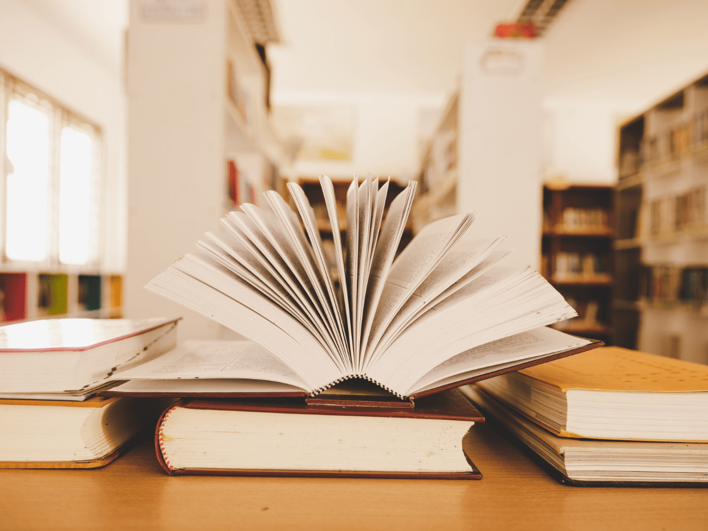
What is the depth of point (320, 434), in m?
0.351
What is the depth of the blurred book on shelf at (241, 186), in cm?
187.8
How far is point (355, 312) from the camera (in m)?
0.361
